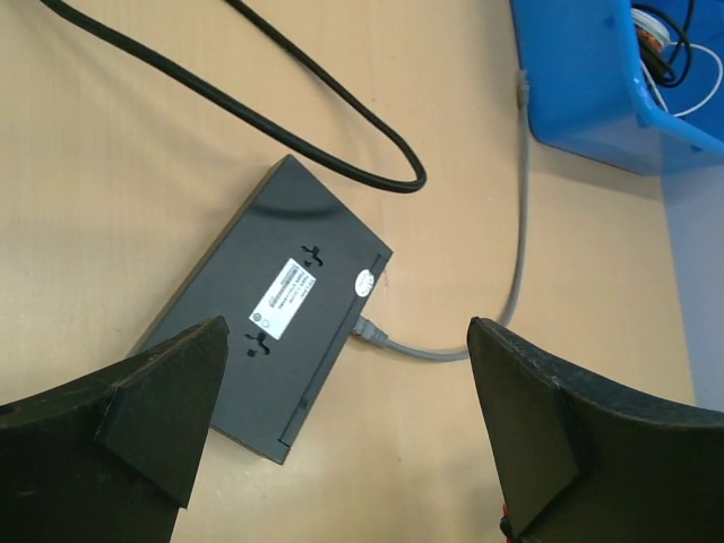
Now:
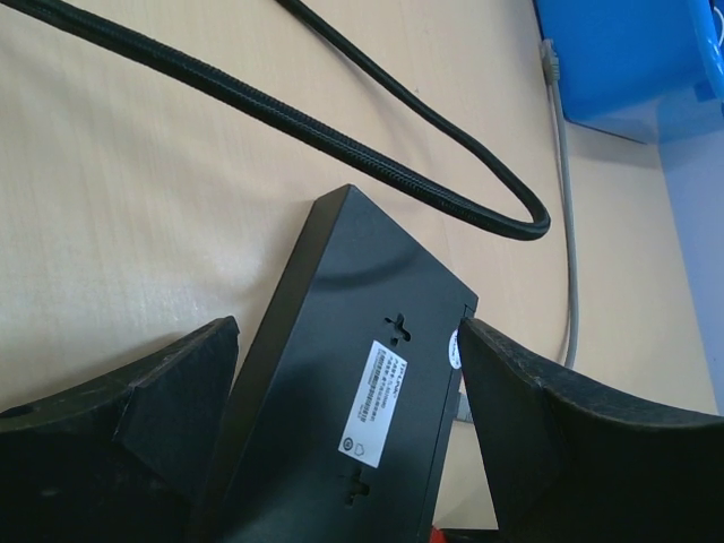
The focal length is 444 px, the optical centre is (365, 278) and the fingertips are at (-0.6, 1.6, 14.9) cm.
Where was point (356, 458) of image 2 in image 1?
[262, 328]
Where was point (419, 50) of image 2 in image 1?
[382, 72]
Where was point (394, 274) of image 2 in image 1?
[315, 219]
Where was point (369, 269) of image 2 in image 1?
[294, 211]
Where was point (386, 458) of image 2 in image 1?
[286, 336]
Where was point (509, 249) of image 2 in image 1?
[448, 234]
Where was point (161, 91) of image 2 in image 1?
[166, 81]
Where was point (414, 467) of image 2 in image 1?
[309, 351]
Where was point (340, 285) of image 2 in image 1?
[267, 214]
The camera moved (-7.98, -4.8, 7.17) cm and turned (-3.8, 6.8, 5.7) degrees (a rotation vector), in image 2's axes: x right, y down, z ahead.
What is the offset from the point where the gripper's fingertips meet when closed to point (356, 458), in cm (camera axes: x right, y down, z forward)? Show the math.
In image 1: (262, 328)
Lens distortion: small
With the camera's turn undone = (262, 328) rotated by (3.8, -6.8, -5.7) degrees = (210, 313)
Parallax in x = 210 - 356 = -146 px
Pixels from centre = 210 - 365 = -155 px
Depth = (focal length × move right - pixels from centre × move ahead) / parallax = (444 × (-7.98) - (-155) × 7.17) / (-146) = (-3543.12 - (-1111.35)) / (-146) = -2431.77 / (-146) = 16.7 cm
Right of the camera = (x - centre x) × depth / focal length = (356 - 365) × 16.7 / 444 = -0.3 cm
Down from the camera = (y - centre y) × depth / focal length = (458 - 278) × 16.7 / 444 = 6.8 cm
From the fingertips = (right, down, depth) - fingertips = (-0.3, 6.8, 16.7) - (-0.6, 1.6, 14.9) = (0.3, 5.2, 1.8) cm
Between the fingers? no
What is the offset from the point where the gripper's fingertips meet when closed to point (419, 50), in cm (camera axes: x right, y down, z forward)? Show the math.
In image 1: (382, 72)
Lens distortion: small
With the camera's turn undone = (382, 72) rotated by (3.8, -6.8, -5.7) degrees = (306, 36)
Parallax in x = 306 - 419 = -113 px
Pixels from centre = 306 - 365 = -59 px
Depth = (focal length × move right - pixels from centre × move ahead) / parallax = (444 × (-7.98) - (-59) × 7.17) / (-113) = (-3543.12 - (-423.03)) / (-113) = -3120.09 / (-113) = 27.6 cm
Right of the camera = (x - centre x) × depth / focal length = (419 - 365) × 27.6 / 444 = 3.4 cm
Down from the camera = (y - centre y) × depth / focal length = (50 - 278) × 27.6 / 444 = -14.2 cm
From the fingertips = (right, down, depth) - fingertips = (3.4, -14.2, 27.6) - (-0.6, 1.6, 14.9) = (4.0, -15.8, 12.7) cm
Between the fingers? no
